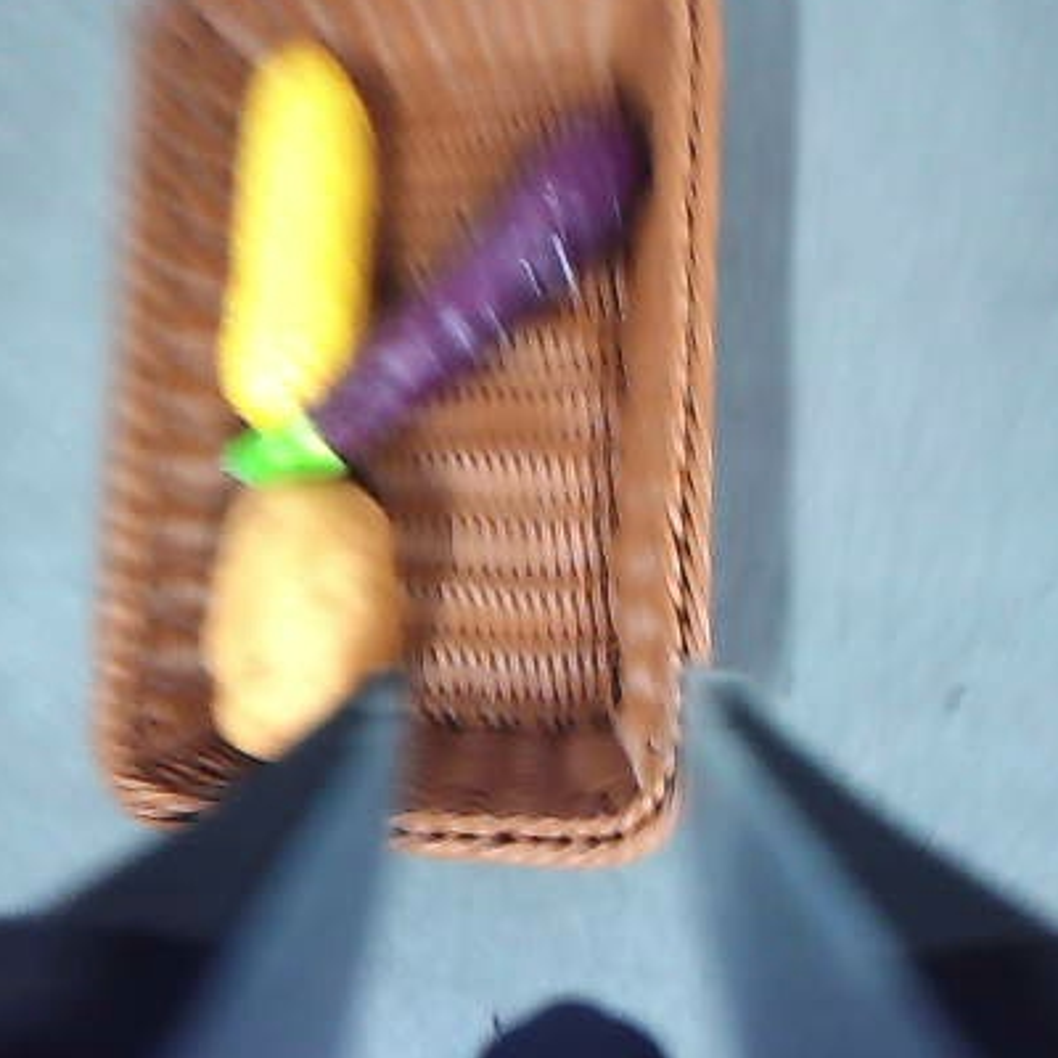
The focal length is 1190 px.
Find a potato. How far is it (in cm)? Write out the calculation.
Pixel: (305, 601)
Edge pixels: (204, 618), (400, 618)
Size in the image = 400 - 204 = 196 px
Real size ≈ 6.1 cm
Distance = focal length × real size / size in the image = 1190 × 6.1 / 196 = 37.0 cm
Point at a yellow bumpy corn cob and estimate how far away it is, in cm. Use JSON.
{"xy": [300, 292], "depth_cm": 38.8}
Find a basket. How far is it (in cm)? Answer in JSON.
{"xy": [546, 495], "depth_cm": 41.1}
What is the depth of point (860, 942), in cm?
8.0
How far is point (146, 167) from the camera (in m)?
0.39
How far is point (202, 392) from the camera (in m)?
0.41
